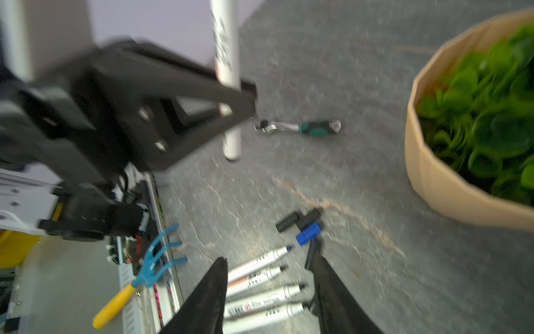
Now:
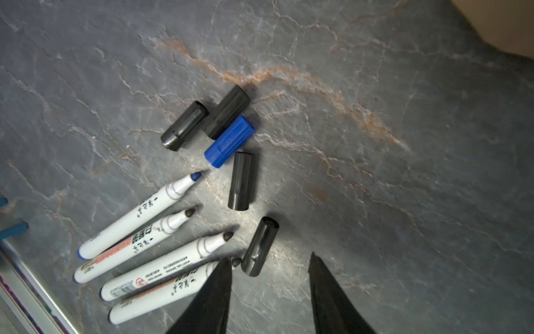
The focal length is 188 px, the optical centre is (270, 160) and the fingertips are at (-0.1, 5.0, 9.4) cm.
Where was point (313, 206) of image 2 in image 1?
[352, 279]
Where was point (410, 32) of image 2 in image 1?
[398, 198]
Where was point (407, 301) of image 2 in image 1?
out of view
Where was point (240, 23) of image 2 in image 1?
[318, 180]
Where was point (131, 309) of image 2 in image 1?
[236, 326]
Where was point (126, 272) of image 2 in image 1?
[239, 299]
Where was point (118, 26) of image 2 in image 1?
[263, 173]
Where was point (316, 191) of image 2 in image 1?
[353, 271]
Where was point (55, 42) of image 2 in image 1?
[233, 173]
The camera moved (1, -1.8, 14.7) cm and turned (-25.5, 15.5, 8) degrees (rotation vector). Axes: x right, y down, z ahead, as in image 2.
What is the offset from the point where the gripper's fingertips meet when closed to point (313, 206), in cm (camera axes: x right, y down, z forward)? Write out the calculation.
Match in image 1: (352, 279)
Lens distortion: small, but non-square pixels can throw off triangulation
Depth: about 12.0 cm
Right of the camera: about 2.8 cm
Down from the camera: about 2.7 cm
From the fingertips = (right, down, depth) - fingertips = (2.8, 2.7, 12.0) - (-0.1, 5.0, 9.4) = (2.9, -2.3, 2.6) cm
Between the fingers? no
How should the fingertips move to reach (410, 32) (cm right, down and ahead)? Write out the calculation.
Match in image 1: (398, 198)
Lens distortion: small
Corrected for the turn = (398, 198) rotated by (25.5, -15.5, -8) degrees = (334, 100)
Disparity in x = 334 - 410 = -76 px
Pixels from centre = 334 - 270 = 64 px
Depth = (focal length * move right - pixels from centre * move ahead) / disparity = (188 * 1 - 64 * 14.7) / (-76) = (188 - 940.8) / (-76) = -752.8 / (-76) = 9.9 cm
Right of the camera: about 7.4 cm
Down from the camera: about -6.4 cm
From the fingertips = (right, down, depth) - fingertips = (7.4, -6.4, 9.9) - (-0.1, 5.0, 9.4) = (7.5, -11.4, 0.5) cm
Between the fingers? no
